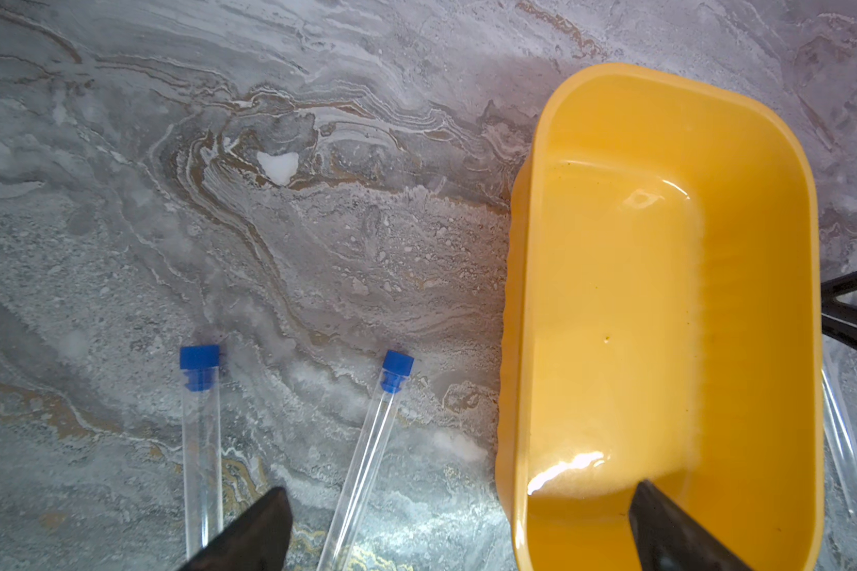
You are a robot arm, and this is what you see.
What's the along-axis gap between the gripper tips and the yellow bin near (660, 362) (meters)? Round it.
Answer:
The yellow bin: 0.13 meters.
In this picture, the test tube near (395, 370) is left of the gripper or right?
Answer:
Pretty sure it's left.
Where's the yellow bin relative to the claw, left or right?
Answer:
Easy: right.
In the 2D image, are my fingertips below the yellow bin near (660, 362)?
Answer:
Yes.
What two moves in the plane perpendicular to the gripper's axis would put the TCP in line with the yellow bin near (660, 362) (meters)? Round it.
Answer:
It's 0.13 meters right and 0.05 meters down.
